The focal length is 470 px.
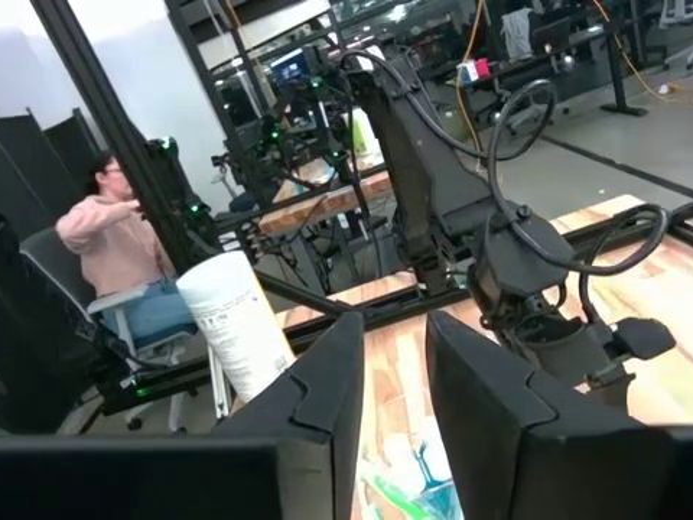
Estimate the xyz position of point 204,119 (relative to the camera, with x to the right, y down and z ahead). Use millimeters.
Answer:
(-1078, -1069, 3576)

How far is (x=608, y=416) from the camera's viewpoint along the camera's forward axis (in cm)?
6.2

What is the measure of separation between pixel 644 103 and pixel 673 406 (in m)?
4.31

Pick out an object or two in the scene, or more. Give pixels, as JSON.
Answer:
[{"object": "seated person", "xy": [116, 231]}]

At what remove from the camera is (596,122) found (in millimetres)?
3878

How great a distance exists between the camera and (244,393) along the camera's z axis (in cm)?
70.5

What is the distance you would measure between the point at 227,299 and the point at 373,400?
239mm

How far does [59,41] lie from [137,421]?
2.037 ft

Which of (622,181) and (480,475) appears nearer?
(480,475)

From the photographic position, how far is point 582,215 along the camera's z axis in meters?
0.83

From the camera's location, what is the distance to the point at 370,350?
2.386 feet

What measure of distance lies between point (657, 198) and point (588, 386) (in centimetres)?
253.3

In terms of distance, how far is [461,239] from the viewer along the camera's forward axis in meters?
0.42

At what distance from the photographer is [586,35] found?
361.0 centimetres

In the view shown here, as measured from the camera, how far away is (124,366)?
0.85 meters

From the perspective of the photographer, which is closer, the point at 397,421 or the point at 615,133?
the point at 397,421

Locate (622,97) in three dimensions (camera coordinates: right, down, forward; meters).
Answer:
(2.342, -1.374, 3.867)

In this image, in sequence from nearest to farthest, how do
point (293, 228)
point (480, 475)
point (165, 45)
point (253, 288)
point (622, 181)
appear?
1. point (480, 475)
2. point (253, 288)
3. point (293, 228)
4. point (622, 181)
5. point (165, 45)
